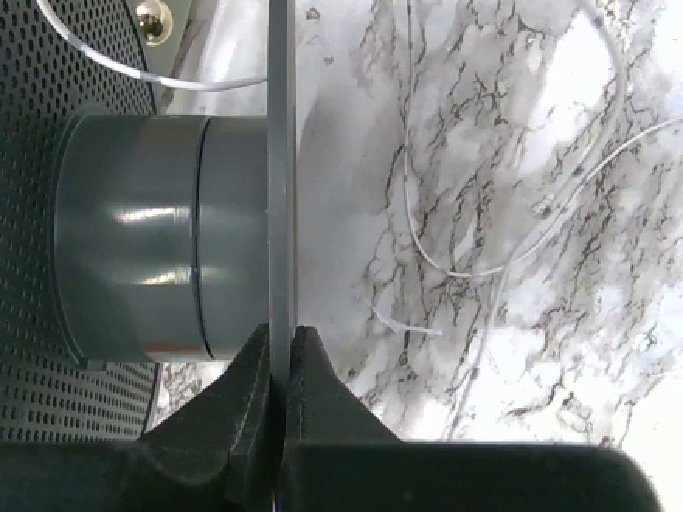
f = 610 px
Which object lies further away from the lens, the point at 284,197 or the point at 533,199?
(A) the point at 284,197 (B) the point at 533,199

(B) the point at 533,199

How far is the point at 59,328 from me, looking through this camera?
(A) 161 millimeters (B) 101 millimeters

(A) 161 millimeters

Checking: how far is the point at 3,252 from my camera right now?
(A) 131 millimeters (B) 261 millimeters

(A) 131 millimeters

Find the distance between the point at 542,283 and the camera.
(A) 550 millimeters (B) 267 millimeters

(B) 267 millimeters

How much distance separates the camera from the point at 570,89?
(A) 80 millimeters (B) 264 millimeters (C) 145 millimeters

(B) 264 millimeters

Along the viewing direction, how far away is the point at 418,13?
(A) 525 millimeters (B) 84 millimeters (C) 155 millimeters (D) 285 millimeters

(D) 285 millimeters

